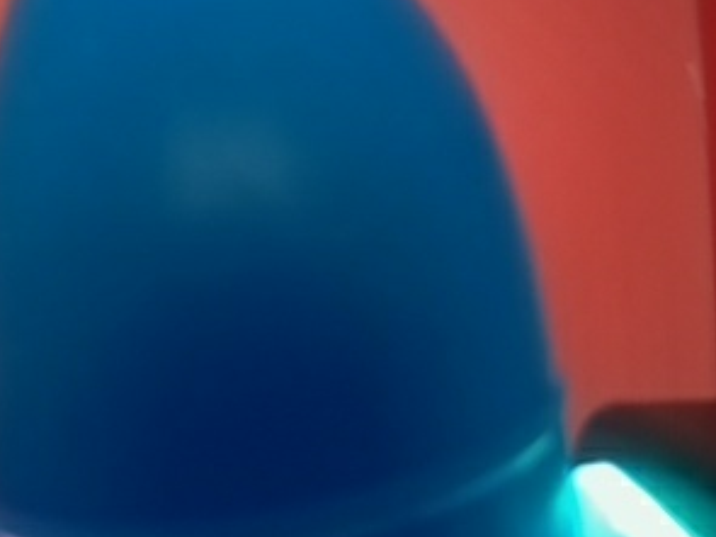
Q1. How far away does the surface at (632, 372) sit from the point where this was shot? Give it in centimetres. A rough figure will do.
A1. 21

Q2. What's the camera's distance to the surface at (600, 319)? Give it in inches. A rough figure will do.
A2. 8

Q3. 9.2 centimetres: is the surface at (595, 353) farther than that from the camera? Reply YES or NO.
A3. YES

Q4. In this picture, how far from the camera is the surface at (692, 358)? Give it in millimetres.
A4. 207

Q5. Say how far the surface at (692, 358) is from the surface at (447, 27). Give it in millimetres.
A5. 104

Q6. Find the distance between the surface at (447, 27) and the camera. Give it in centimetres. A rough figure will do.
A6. 19

